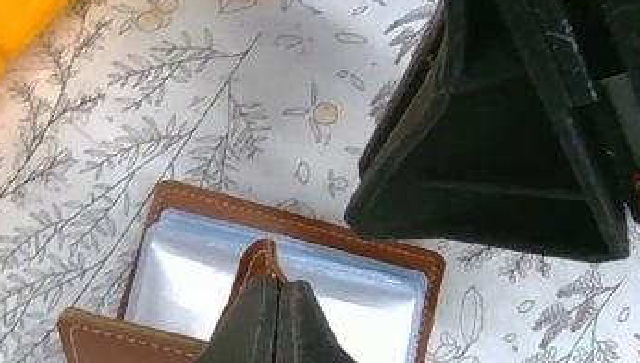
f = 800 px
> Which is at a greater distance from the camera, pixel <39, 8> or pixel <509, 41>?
pixel <39, 8>
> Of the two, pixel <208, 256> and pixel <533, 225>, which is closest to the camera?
pixel <533, 225>
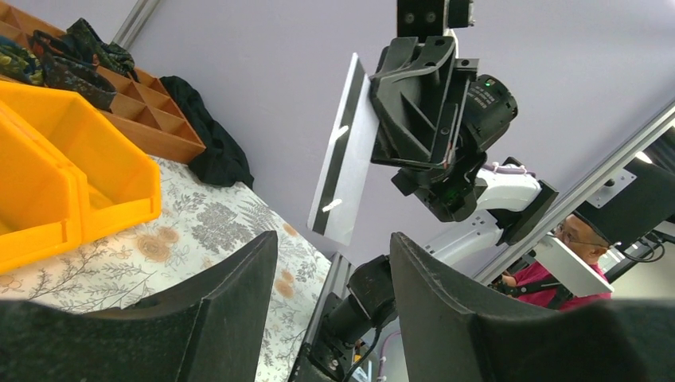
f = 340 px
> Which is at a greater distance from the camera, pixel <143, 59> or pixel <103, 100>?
pixel <143, 59>
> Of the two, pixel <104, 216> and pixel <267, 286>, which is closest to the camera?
pixel <267, 286>
